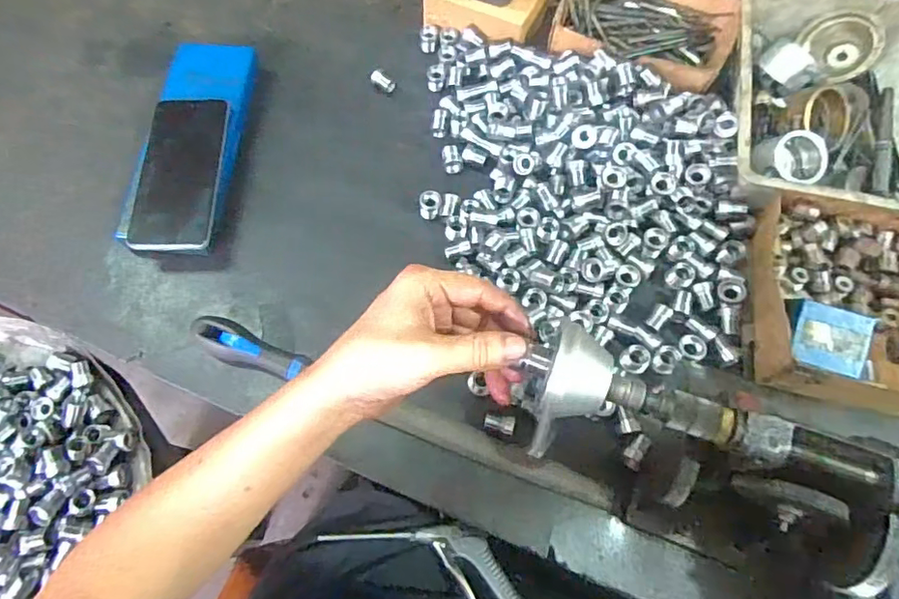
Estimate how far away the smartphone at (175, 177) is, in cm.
53.2
